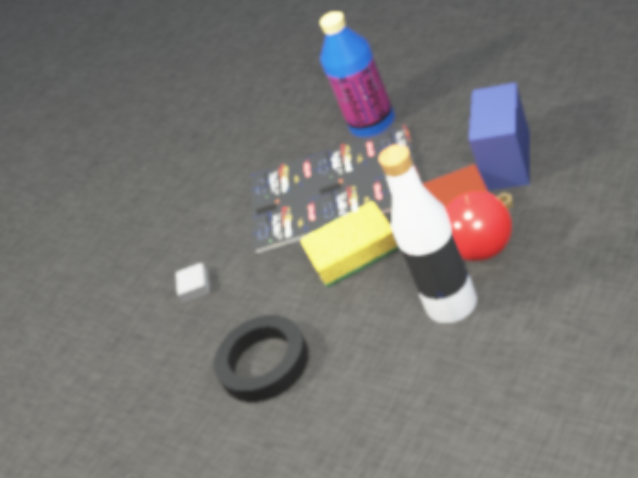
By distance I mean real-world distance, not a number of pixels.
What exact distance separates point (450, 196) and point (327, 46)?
0.943 ft

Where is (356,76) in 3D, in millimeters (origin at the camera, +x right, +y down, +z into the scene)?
(51, -222, 1411)

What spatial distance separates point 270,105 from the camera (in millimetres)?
1623

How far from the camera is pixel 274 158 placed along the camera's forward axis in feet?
4.992

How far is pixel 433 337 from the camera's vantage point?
3.863 feet

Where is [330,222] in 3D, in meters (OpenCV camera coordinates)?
(0.016, -0.022, 1.363)

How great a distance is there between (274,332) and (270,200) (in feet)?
0.822

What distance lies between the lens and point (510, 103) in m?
1.285

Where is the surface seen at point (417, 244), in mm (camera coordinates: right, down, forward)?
(104, 6, 1102)

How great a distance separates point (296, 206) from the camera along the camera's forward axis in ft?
4.630

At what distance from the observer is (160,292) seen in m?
1.396

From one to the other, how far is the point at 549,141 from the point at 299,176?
1.130 feet

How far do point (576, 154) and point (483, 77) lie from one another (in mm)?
235

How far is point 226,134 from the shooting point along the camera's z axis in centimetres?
160.8

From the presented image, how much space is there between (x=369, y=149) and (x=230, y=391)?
1.384ft

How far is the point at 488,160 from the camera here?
1.281 m

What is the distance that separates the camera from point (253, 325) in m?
1.256
